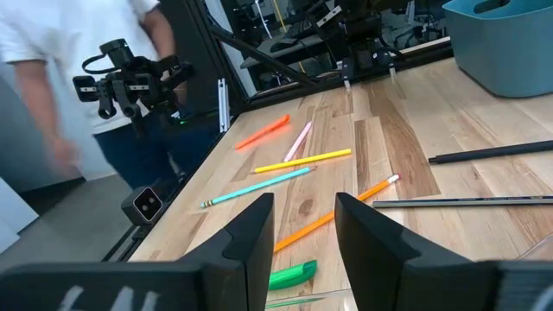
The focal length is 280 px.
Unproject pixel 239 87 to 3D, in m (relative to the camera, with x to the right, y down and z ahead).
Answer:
(-0.117, -0.191, 0.785)

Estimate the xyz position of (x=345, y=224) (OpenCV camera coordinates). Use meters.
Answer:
(0.021, 0.023, 0.092)

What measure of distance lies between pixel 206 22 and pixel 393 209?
2.042 ft

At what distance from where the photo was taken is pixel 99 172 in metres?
3.43

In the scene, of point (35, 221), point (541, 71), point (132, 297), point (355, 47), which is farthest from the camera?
point (35, 221)

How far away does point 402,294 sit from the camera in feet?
0.19

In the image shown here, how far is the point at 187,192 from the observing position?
0.50 metres

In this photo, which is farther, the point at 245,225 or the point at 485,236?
the point at 485,236

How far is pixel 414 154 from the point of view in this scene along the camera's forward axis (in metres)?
0.37

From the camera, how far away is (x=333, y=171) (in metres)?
0.40

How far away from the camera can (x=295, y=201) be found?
37.3 centimetres

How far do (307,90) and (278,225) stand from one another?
0.47 meters

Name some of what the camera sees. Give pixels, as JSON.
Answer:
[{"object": "white shirt", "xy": [52, 52]}]

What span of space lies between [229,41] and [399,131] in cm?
48.1

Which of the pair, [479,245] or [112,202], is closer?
[479,245]

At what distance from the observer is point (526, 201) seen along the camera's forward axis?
254 mm

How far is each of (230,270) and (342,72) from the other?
695mm

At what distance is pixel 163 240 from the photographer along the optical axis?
1.302ft
